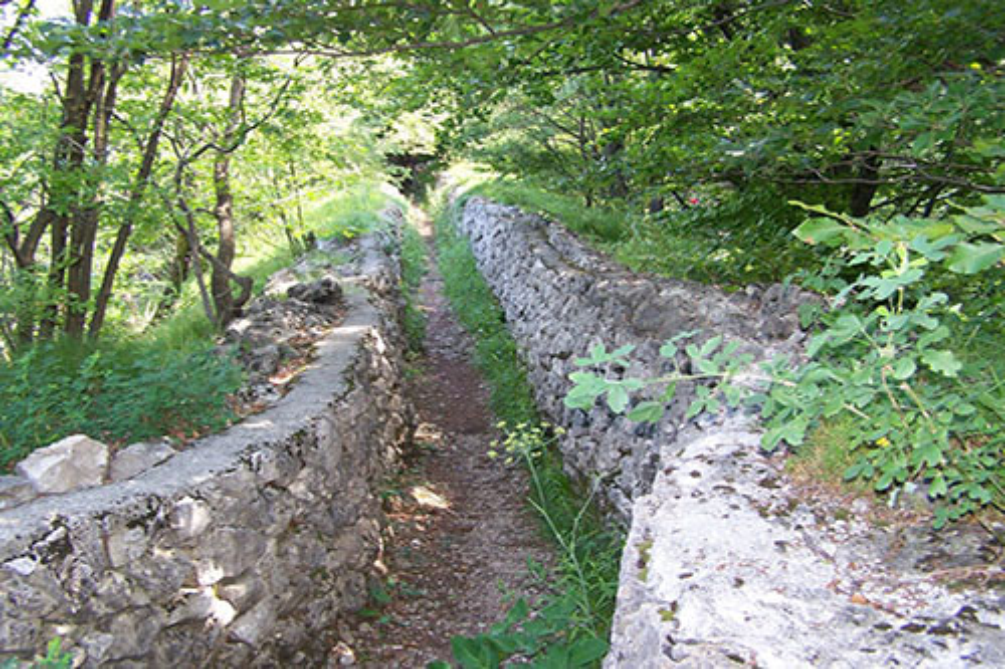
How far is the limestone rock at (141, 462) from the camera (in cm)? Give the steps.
Endpoints: (108, 476), (171, 446)
True size ~ 36.1 cm
Size in pixels = sqrt((171 - 108)**2 + (476 - 446)**2) = 70 px
Focal length ~ 690 px
Depth = focal length * true size / size in pixels = 690 * 36.1 / 70 = 355.8 cm
